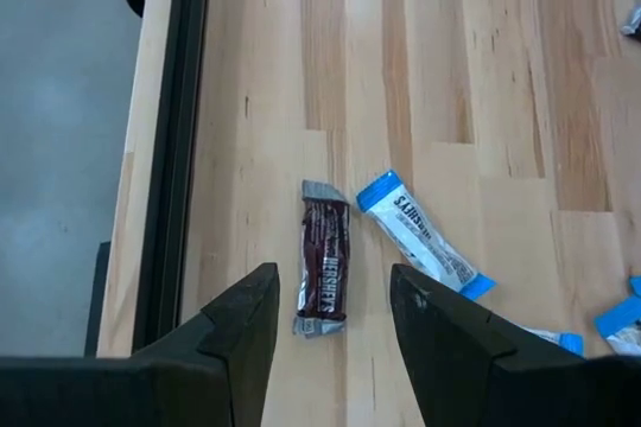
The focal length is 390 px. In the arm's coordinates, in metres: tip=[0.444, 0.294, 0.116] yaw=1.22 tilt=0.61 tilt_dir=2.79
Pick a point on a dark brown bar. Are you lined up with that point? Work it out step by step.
Dark brown bar: at (323, 257)
Going straight down, the gripper lands at: (323, 301)
Offset right in the image ≈ 0.000 m
Offset up in the image ≈ 0.024 m
Image right, in the arm's axes = (cos(yaw), sin(yaw)) = (cos(1.22), sin(1.22)) = (0.344, 0.939)
Image up, in the arm's axes = (-sin(yaw), cos(yaw)) = (-0.939, 0.344)
Move = offset right * image right + offset up * image up = 0.000 * (0.344, 0.939) + 0.024 * (-0.939, 0.344) = (-0.023, 0.008) m
New position = tip + move = (0.444, 0.294) + (-0.023, 0.008) = (0.421, 0.302) m
Distance to move = sqrt((-0.023)^2 + 0.008^2) = 0.024 m
Lined up (within 0.02 m)? 0.024 >= 0.02, so no
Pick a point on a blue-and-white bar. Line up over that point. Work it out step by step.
Blue-and-white bar: at (423, 233)
Going straight down, the gripper lands at: (323, 301)
Offset right in the image ≈ 0.057 m
Offset up in the image ≈ 0.038 m
Image right, in the arm's axes = (cos(yaw), sin(yaw)) = (cos(1.22), sin(1.22)) = (0.344, 0.939)
Image up, in the arm's axes = (-sin(yaw), cos(yaw)) = (-0.939, 0.344)
Move = offset right * image right + offset up * image up = 0.057 * (0.344, 0.939) + 0.038 * (-0.939, 0.344) = (-0.016, 0.067) m
New position = tip + move = (0.444, 0.294) + (-0.016, 0.067) = (0.428, 0.361) m
Distance to move = sqrt((-0.016)^2 + 0.067^2) = 0.069 m
Already lined up (within 0.02 m)? 0.069 >= 0.02, so no
